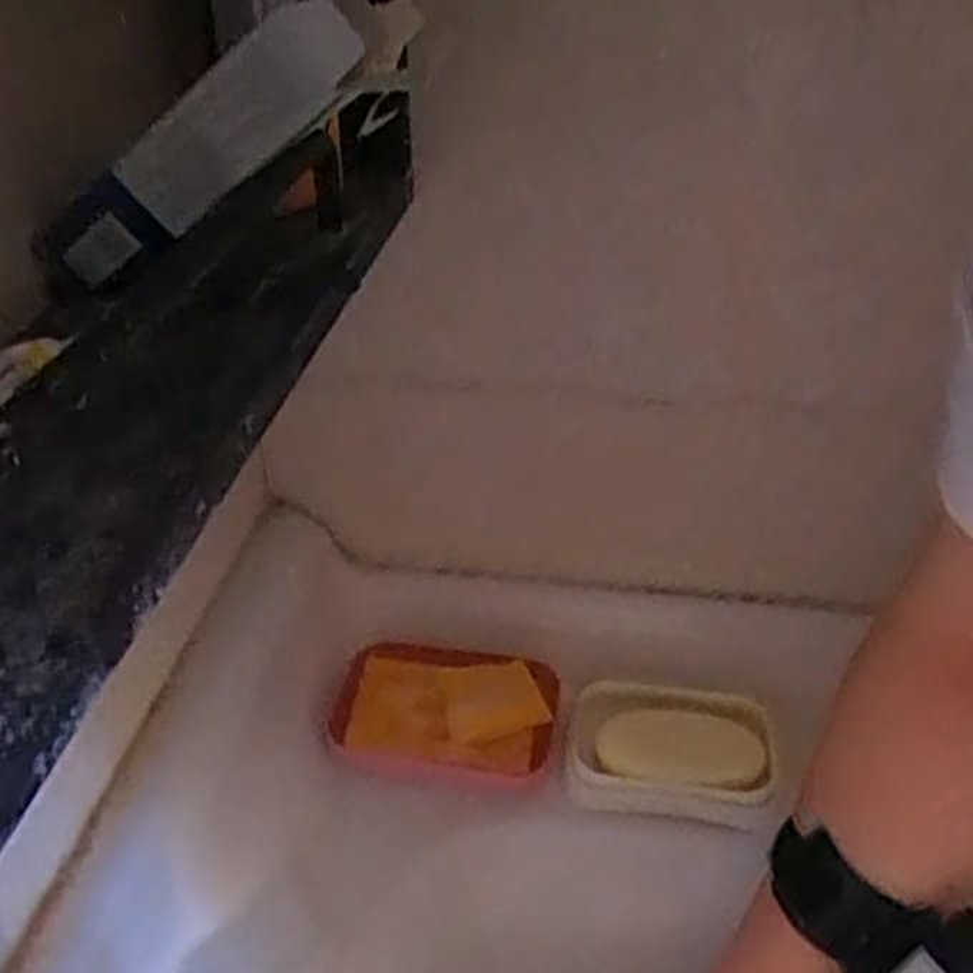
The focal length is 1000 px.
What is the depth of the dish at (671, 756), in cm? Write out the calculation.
Endpoints: (566, 738), (778, 767)
Actual size ≈ 12.3 cm
Size in pixels = √((778 - 566)² + (767 - 738)²) = 214 px
Distance from the camera = focal length × actual size / size in pixels = 1000 × 12.3 / 214 = 57.5 cm
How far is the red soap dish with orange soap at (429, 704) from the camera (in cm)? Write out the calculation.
Endpoints: (339, 695), (555, 725)
Actual size ≈ 12.8 cm
Size in pixels = √((555 - 339)² + (725 - 695)²) = 218 px
Distance from the camera = focal length × actual size / size in pixels = 1000 × 12.8 / 218 = 58.7 cm
